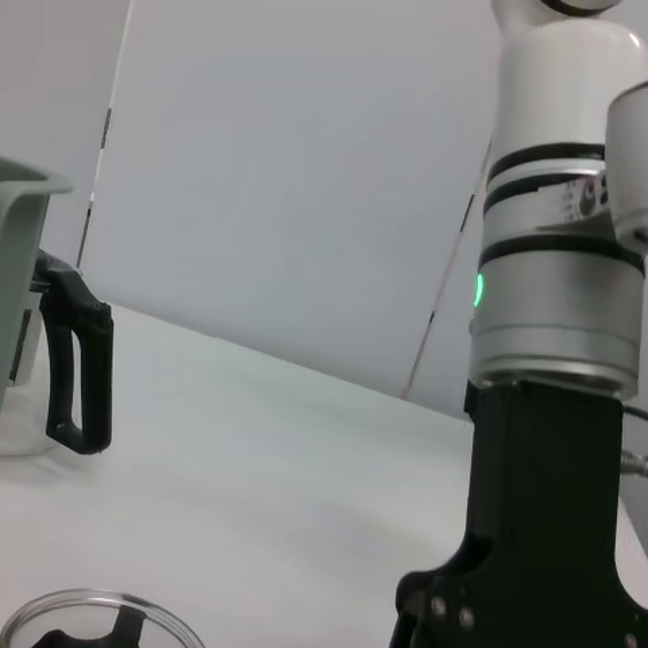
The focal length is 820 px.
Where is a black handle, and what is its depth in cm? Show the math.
Pixel: (70, 309)
Opposite edges: (70, 266), (86, 453)
Size in the image = √((86 − 70)² + (453 − 266)²) = 188 px
Actual size ≈ 11.1 cm
Depth = focal length × actual size ÷ size in the image = 820 × 11.1 ÷ 188 = 48.4 cm
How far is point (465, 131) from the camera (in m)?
0.801
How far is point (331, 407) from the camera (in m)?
0.750
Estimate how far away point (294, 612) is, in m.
0.418
